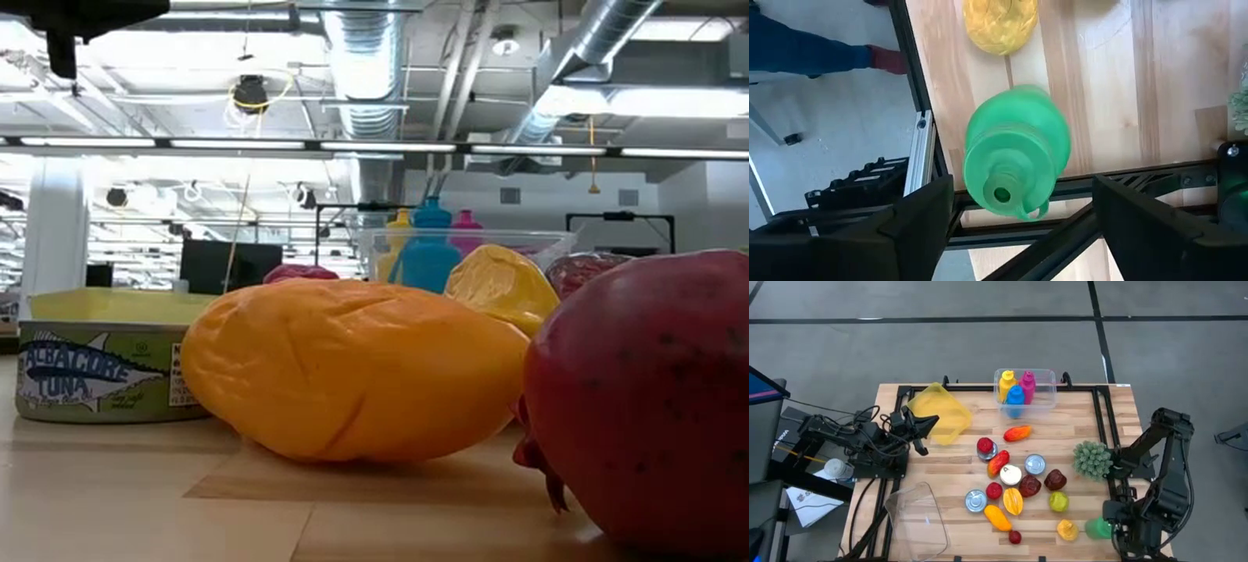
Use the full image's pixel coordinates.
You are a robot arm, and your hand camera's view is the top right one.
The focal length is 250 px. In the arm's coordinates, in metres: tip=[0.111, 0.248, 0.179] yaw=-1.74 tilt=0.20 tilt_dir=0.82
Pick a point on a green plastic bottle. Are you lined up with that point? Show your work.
Green plastic bottle: at (1017, 152)
Going straight down, the gripper lands at: (1024, 185)
Error right in the picture ~ -0.005 m
Error up in the picture ~ 0.010 m
Picture right, in the arm's axes = (cos(yaw), sin(yaw)) = (cos(-1.74), sin(-1.74)) = (-0.168, -0.986)
Picture up, in the arm's axes = (-sin(yaw), cos(yaw)) = (0.986, -0.168)
Move = error right * picture right + error up * picture up = -0.005 * (-0.168, -0.986) + 0.010 * (0.986, -0.168) = (0.011, 0.003) m
Target = tip + move = (0.111, 0.248) + (0.011, 0.003) = (0.122, 0.251) m
Distance to move = sqrt(0.011**2 + 0.003**2) = 0.011 m
Lined up (within 0.02 m)? 0.011 < 0.02, so yes
